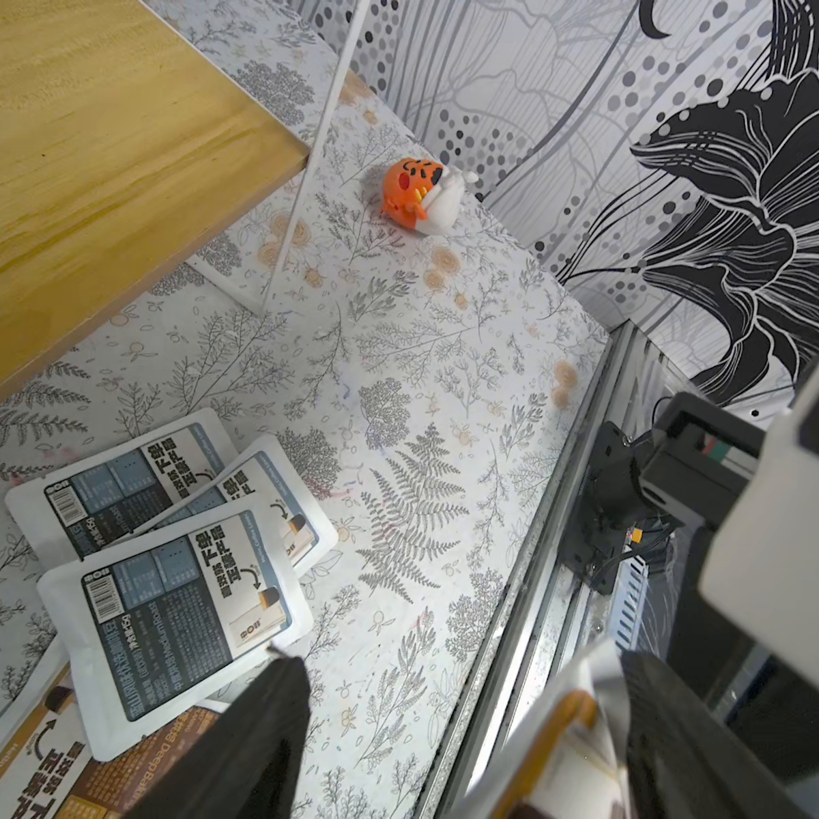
Does the width of the toy exceed 15 cm? Return a boolean.
Answer:
False
Depth estimate for the toy, please.
Answer:
The toy sits about 51.0 cm away.
